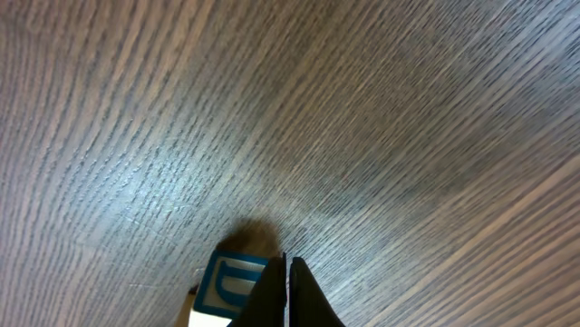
Input: How far away does point [513, 221] sit from the point where this was shot? A rough figure will do.
Output: Around 11 cm.
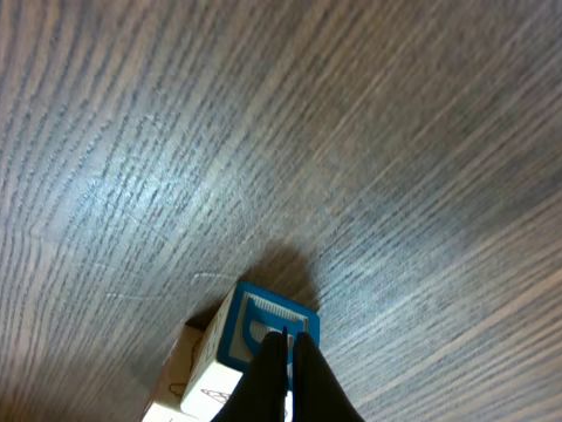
Input: How far away does point [432, 360] sit from the point where this was shot? A rough figure will do.
Output: Around 13 cm.
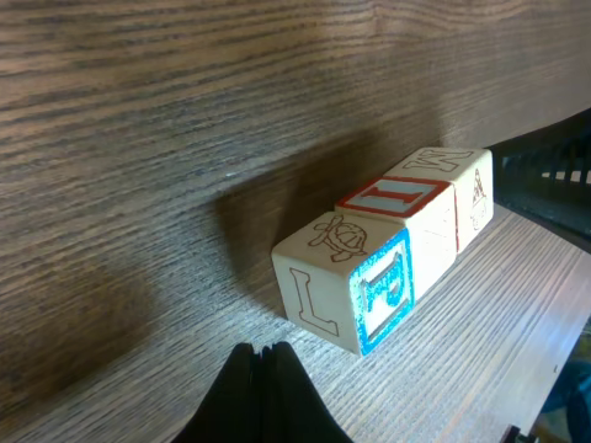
Input: How far away does point [169, 268] sit from the point where this was shot? A rough figure will do.
Output: Around 10 cm.
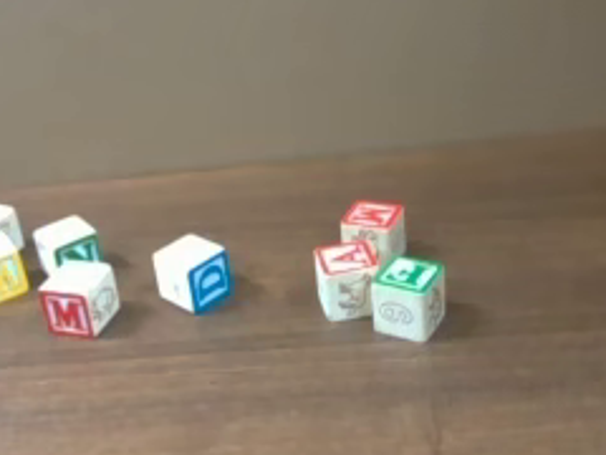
Input: How far away does point [354, 221] sit from the point where this was shot? A rough figure will do.
Output: Around 48 cm.
